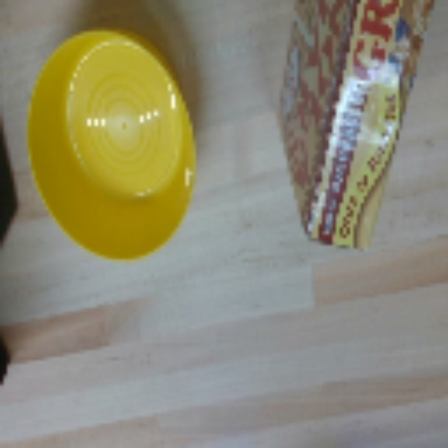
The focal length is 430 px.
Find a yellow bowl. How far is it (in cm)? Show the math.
Pixel: (110, 141)
Endpoints: (29, 145), (194, 145)
Size in pixels = 194 - 29 = 165 px
Physical size ≈ 12.4 cm
Distance from the camera = focal length * physical size / size in pixels = 430 * 12.4 / 165 = 32.3 cm
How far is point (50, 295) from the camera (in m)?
0.41
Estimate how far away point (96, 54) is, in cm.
33.2
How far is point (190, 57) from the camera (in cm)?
33.3
